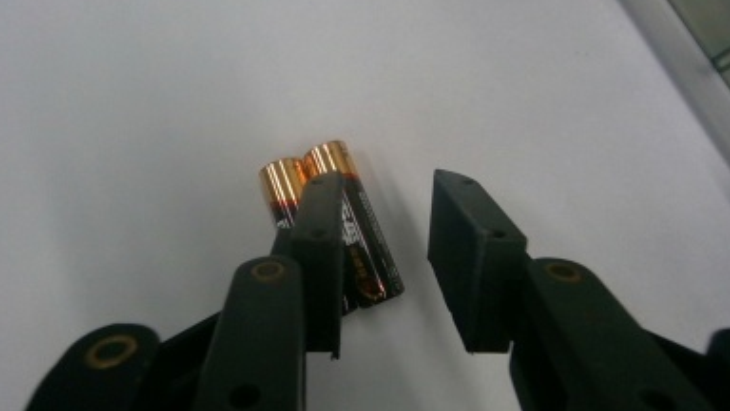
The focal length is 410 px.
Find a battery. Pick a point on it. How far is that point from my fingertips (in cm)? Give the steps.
Where the fingertips would meet: pixel (381, 212), depth ≈ 11.2 cm
Battery: pixel (373, 273), depth ≈ 11.5 cm
Forward = object depth − fingertip depth = 11.5 − 11.2 = 0.3 cm
Right of the fingertips ≈ -0.2 cm
Down from the fingertips ≈ 1.7 cm
Total distance = √(forward² + right² + down²) = √(0.3² + (-0.2)² + 1.7²) = 1.7 cm
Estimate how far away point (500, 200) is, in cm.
13.1
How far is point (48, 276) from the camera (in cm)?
13.4
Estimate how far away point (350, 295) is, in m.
0.117
